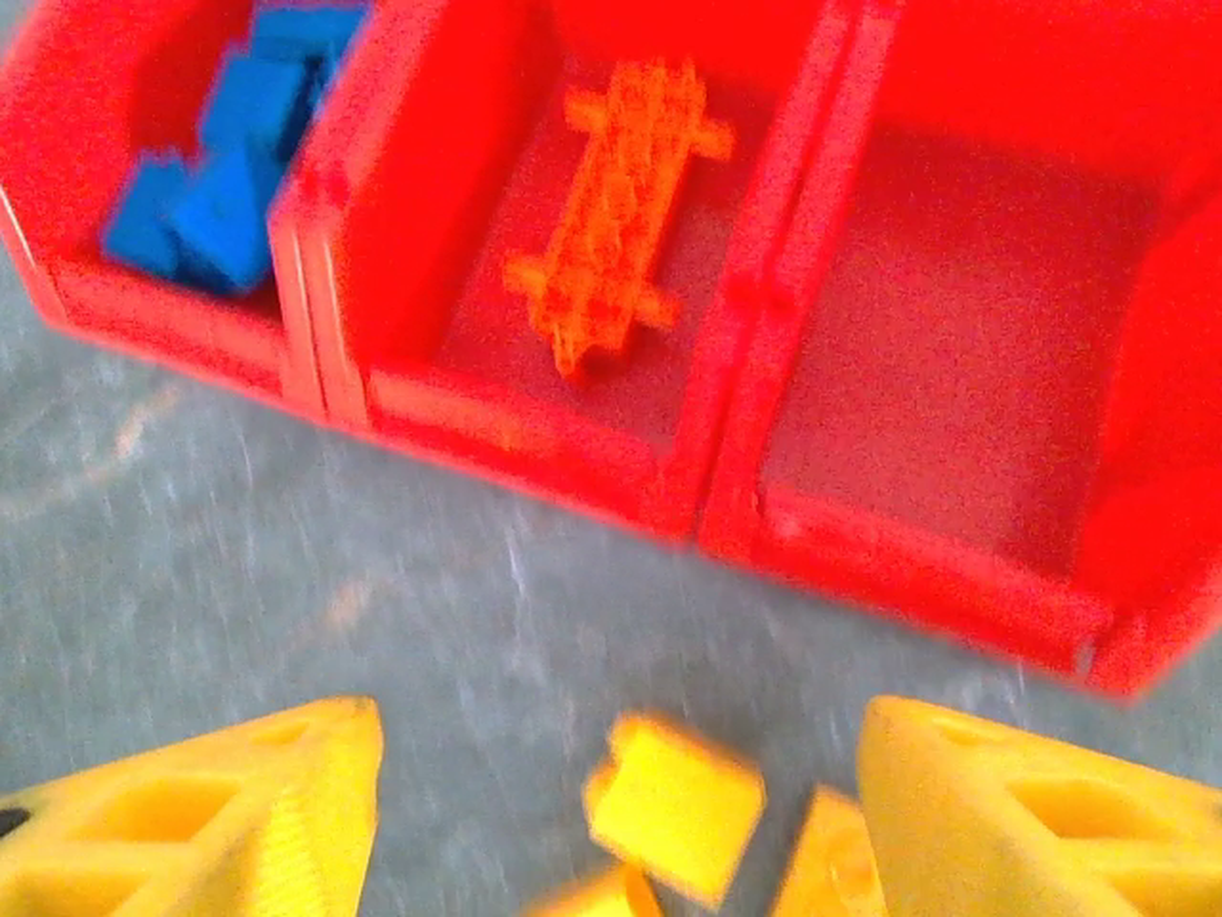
Please tell me whether the blurred yellow brick at (673, 805) or the orange plate at (611, 191) is farther from the camera. Tell me briefly.
Answer: The orange plate lies farther out.
How wide does the blurred yellow brick at (673, 805) measure? A rough figure will do. Tell me briefly.
Answer: Close to 4 centimeters.
How far from the orange plate at (611, 191) is the blurred yellow brick at (673, 805)? A rough figure will do. Tell me briefly.
Answer: Just about 19 centimeters.
